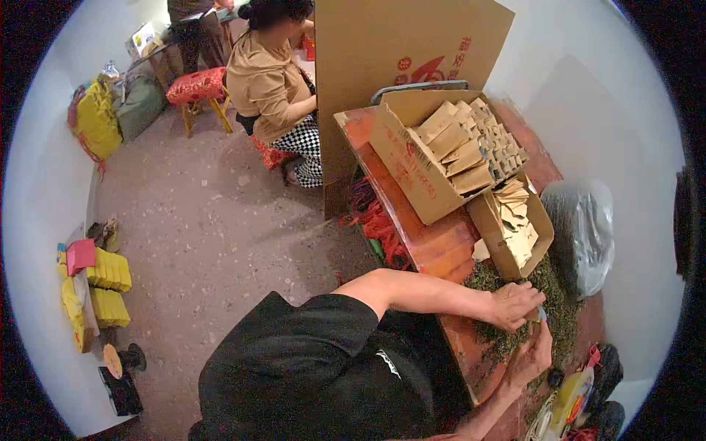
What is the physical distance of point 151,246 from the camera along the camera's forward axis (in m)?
1.092

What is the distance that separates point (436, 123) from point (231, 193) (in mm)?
1240

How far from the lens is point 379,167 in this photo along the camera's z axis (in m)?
0.506

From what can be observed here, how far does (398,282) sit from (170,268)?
139.9 centimetres

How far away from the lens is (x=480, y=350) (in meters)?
0.374

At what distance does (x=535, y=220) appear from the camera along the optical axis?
0.470 metres

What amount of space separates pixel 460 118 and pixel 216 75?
136.0cm

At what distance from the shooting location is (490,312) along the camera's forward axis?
323 millimetres

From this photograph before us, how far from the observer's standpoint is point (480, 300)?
0.338 m

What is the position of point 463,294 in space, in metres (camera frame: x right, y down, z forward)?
(0.204, 0.126, 0.340)

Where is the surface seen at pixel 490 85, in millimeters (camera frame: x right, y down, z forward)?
(662, -632, 733)

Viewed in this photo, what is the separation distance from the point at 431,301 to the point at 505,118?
1039mm

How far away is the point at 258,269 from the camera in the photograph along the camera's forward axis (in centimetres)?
115.6

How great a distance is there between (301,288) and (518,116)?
1.456 metres

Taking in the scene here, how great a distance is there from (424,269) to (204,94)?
1.516 meters

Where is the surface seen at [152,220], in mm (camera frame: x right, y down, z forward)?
(-1385, -12, 1164)

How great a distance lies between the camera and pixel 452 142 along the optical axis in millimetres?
484

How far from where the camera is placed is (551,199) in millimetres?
504
